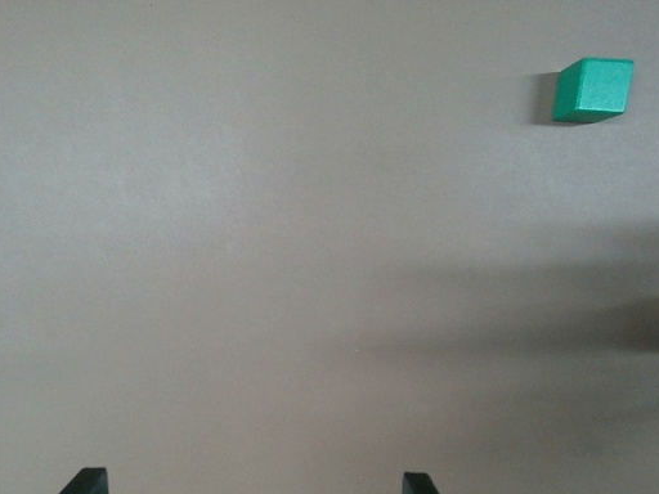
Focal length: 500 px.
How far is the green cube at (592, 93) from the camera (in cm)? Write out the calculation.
Physical size ≈ 5.9 cm
Edge pixels: (591, 121), (594, 59)
Size in the image = √((594 - 591)² + (121 - 59)²) = 62 px
Distance = focal length · physical size / size in the image = 500 · 5.9 / 62 = 47.6 cm
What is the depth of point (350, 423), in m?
0.608
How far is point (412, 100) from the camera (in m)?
0.538
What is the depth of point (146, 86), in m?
0.545
